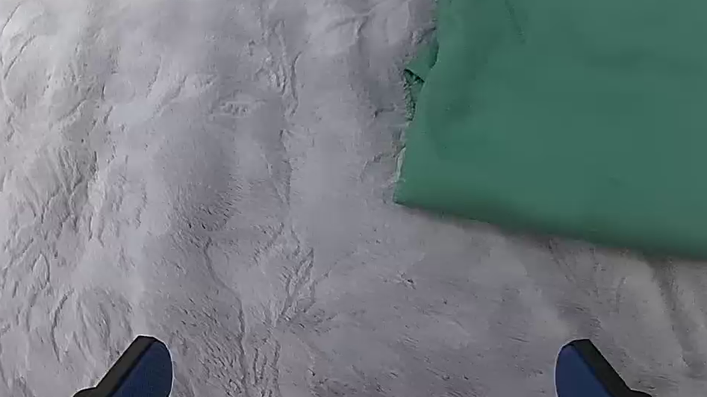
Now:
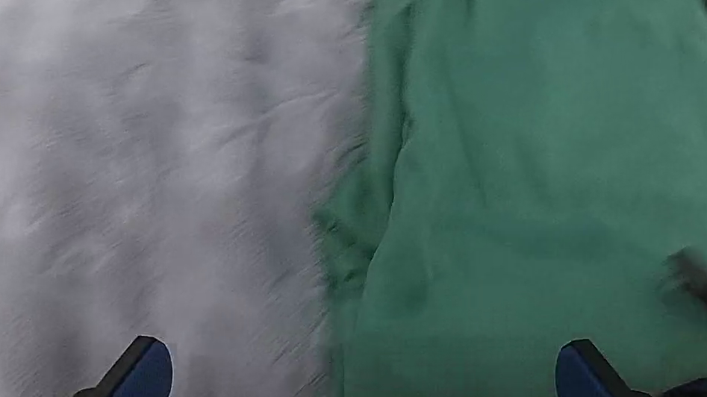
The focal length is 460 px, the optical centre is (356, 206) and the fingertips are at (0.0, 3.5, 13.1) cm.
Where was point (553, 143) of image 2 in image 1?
[603, 16]
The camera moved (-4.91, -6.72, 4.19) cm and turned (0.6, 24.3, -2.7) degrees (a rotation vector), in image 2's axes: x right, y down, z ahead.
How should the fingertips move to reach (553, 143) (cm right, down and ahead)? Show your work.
Same point in image 1: (603, 16)
Lens distortion: too large to triangulate
Depth by eye ≈ 18.3 cm
Right of the camera ≈ 8.4 cm
Down from the camera ≈ -2.7 cm
From the fingertips = (right, down, depth) - fingertips = (8.4, -2.7, 18.3) - (0.0, 3.5, 13.1) = (8.4, -6.2, 5.2) cm
Would closing now pinch that exact spot? no
